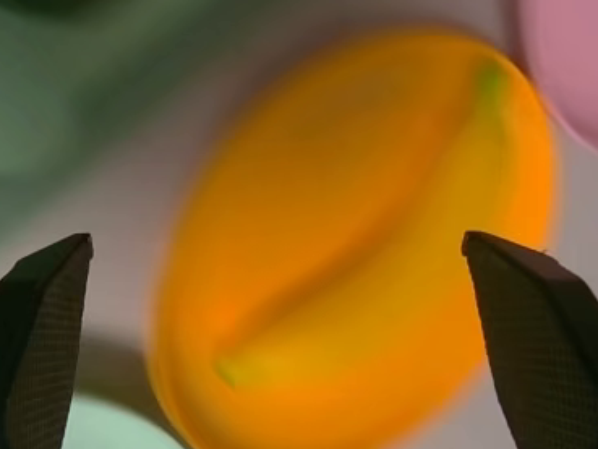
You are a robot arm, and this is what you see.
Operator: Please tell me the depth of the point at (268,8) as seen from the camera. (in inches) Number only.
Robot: 7.9
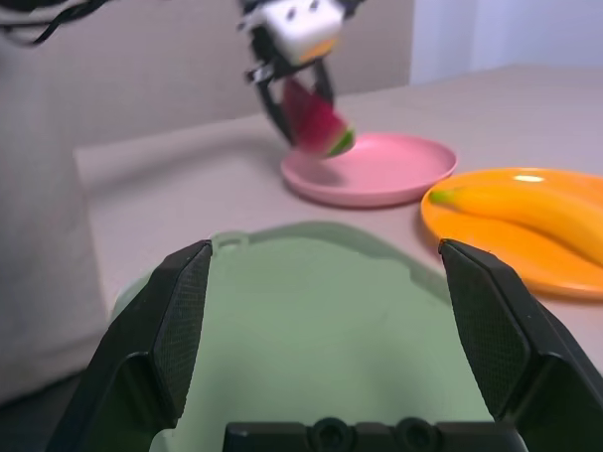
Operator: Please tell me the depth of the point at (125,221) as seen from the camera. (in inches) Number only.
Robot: 14.6
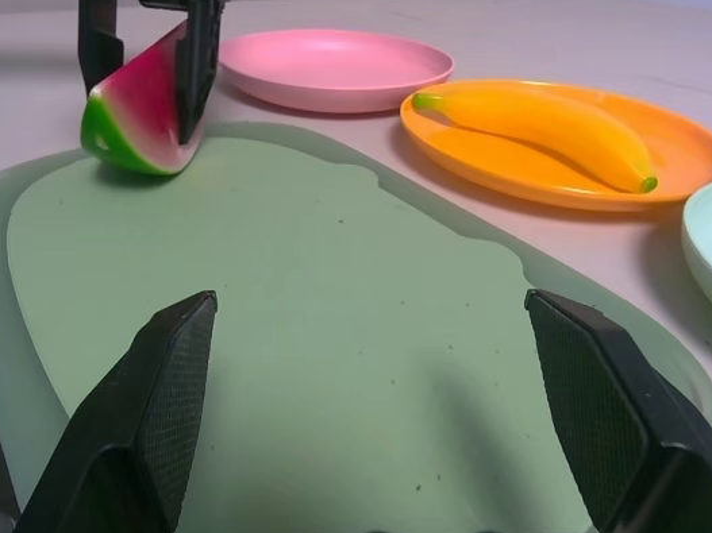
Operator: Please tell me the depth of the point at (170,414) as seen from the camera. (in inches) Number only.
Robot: 3.6
